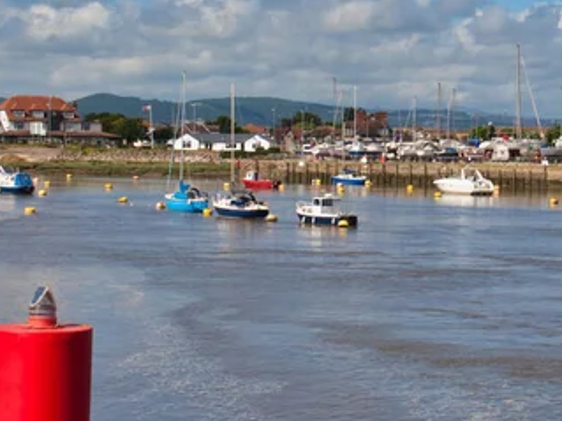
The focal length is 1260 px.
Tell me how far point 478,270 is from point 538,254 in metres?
7.92

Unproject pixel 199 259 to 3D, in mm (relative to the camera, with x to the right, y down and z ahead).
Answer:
(-2926, 1787, 45692)

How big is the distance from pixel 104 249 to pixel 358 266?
1116 cm

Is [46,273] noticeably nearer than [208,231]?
Yes

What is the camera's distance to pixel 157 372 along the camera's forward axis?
22209mm

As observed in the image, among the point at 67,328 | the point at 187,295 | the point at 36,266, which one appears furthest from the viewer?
the point at 36,266

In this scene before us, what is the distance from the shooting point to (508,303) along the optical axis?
3368 cm

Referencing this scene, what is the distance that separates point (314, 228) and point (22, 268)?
2382 centimetres

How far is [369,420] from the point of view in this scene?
61.0 feet

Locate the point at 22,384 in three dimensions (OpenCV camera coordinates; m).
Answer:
(-1.18, 0.80, 5.80)

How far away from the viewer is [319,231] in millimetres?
60737

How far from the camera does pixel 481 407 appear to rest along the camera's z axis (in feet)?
64.3

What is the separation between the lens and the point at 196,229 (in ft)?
202

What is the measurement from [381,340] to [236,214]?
41.8m

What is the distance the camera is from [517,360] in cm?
2413

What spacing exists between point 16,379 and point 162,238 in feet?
165

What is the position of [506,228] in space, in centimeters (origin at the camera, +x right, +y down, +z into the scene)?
(1210, 95, 6694)

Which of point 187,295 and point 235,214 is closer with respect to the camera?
point 187,295

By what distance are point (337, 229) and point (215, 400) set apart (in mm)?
42577

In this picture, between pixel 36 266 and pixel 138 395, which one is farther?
pixel 36 266

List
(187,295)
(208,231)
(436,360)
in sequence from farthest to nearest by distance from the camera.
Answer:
(208,231) → (187,295) → (436,360)

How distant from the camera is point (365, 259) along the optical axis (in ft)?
153

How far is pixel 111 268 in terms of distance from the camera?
41.8 metres
